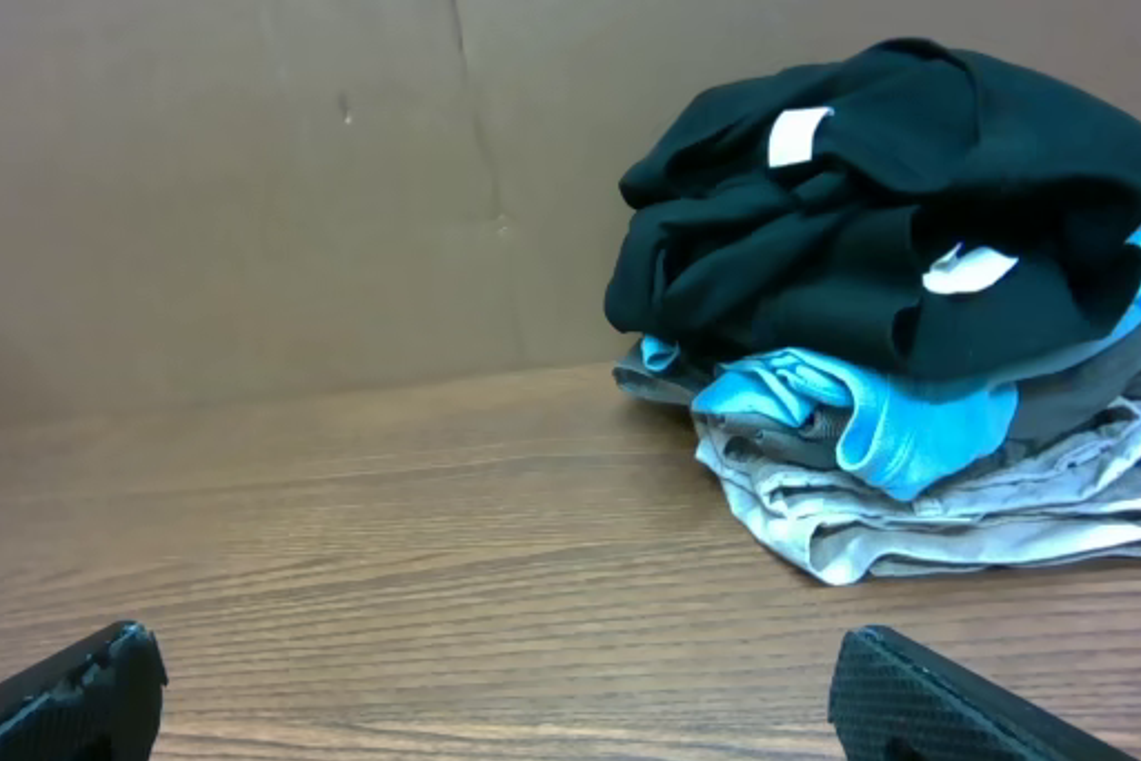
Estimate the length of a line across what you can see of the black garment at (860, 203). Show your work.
Real size ≈ 24.9 cm
Edges: (620, 182), (1134, 228)
Size in pixels = √((1134 - 620)² + (228 - 182)²) = 516 px
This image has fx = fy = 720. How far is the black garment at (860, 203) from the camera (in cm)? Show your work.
Depth = focal length × real size / size in pixels = 720 × 24.9 / 516 = 34.7 cm
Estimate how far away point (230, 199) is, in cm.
60.7
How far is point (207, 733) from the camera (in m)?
0.334
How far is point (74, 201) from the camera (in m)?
0.628
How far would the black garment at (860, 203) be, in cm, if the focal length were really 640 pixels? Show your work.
Depth = focal length × real size / size in pixels = 640 × 24.9 / 516 = 30.9 cm
